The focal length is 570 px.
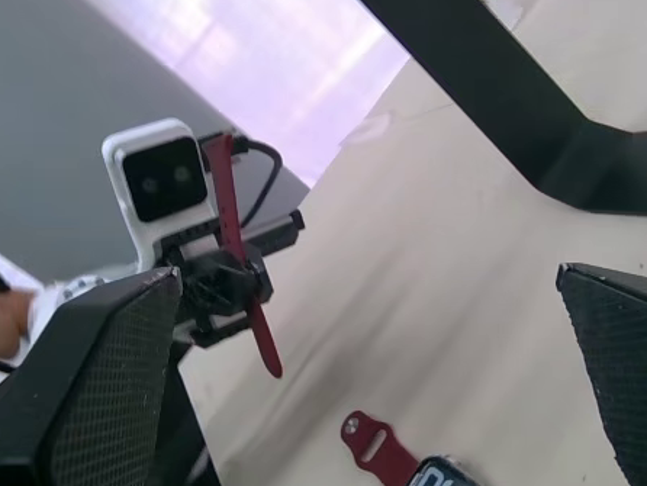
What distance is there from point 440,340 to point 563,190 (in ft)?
0.353

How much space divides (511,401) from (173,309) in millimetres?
205

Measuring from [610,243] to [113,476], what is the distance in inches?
10.58

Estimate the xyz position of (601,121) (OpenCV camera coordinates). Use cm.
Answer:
(17.2, -7.5, 35.1)

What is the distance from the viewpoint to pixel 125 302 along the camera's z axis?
78mm

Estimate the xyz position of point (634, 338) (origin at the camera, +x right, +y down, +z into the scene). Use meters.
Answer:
(0.044, 0.013, 0.081)

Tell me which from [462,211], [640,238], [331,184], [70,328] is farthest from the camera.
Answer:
[331,184]

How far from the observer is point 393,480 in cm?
28.0

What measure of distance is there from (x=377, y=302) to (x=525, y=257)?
4.97 inches

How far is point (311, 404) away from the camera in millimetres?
397

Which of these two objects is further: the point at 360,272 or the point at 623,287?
the point at 360,272

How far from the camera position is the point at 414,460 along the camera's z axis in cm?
27.9

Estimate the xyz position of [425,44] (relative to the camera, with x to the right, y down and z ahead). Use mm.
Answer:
(50, -97, 277)

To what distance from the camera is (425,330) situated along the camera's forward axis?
348 mm

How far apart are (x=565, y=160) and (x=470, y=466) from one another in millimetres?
169

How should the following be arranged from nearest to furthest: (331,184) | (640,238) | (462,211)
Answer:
(640,238), (462,211), (331,184)

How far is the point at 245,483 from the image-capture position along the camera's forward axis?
1.301 feet

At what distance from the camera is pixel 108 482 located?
69 mm

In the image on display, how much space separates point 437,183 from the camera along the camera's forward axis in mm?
469

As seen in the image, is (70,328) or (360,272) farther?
(360,272)

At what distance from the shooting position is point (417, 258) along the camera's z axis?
0.414 m

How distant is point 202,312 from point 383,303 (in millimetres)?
162
